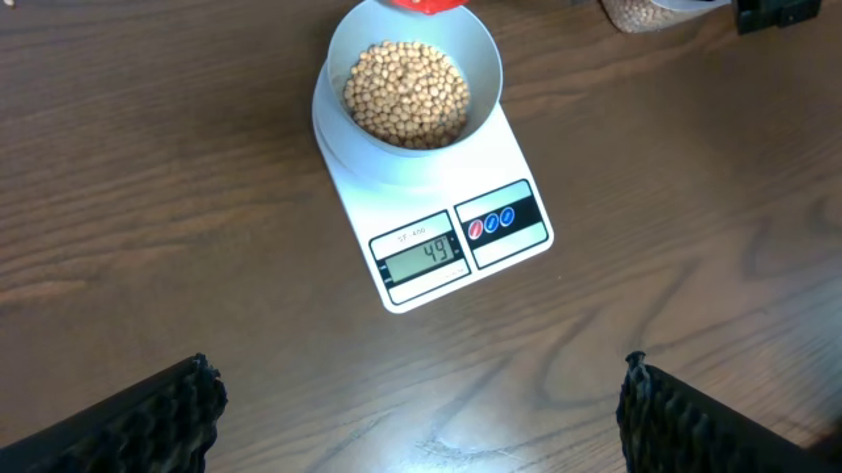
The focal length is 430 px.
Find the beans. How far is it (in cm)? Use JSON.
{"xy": [404, 91], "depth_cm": 31.6}
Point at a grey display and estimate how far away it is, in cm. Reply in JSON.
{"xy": [421, 252], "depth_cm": 33.6}
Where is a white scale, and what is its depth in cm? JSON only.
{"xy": [434, 197], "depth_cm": 33.8}
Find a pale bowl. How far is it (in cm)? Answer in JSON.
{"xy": [487, 66], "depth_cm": 30.7}
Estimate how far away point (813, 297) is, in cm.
40.5
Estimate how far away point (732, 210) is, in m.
0.406
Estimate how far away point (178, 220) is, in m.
0.329
